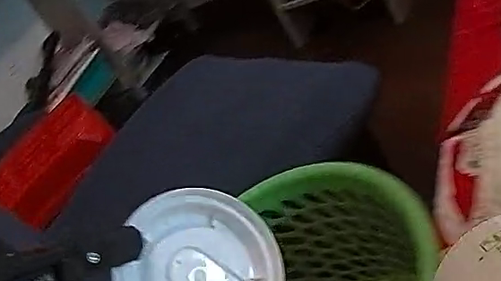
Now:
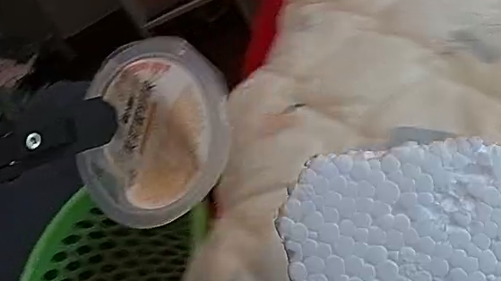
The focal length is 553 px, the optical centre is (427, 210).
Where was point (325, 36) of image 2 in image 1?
out of view
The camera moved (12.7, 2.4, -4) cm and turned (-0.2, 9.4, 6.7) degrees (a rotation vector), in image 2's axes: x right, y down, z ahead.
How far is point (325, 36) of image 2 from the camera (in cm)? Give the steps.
Same point in image 1: out of view, so can't triangulate
Depth ≈ 38.3 cm
